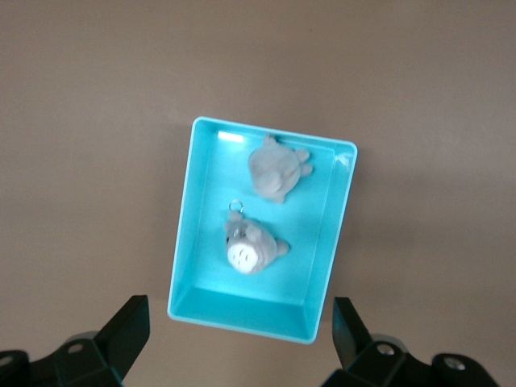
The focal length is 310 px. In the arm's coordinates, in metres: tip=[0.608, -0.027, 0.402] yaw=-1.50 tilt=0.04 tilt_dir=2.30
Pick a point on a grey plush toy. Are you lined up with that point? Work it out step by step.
Grey plush toy: pixel (251, 247)
Going straight down, the gripper lands at: (262, 205)
Gap right in the picture ≈ -0.017 m
Gap up in the picture ≈ -0.059 m
Picture right, in the arm's axes = (cos(yaw), sin(yaw)) = (cos(-1.50), sin(-1.50)) = (0.071, -0.997)
Picture up, in the arm's axes = (-sin(yaw), cos(yaw)) = (0.997, 0.071)
Move = gap right · picture right + gap up · picture up = -0.017 · (0.071, -0.997) + (-0.059) · (0.997, 0.071) = (-0.060, 0.013) m
New position = tip + move = (0.608, -0.027) + (-0.060, 0.013) = (0.548, -0.014) m
Length of the move = √((-0.060)² + 0.013²) = 0.061 m
Lined up (within 0.02 m)? 0.061 ≥ 0.02, so no
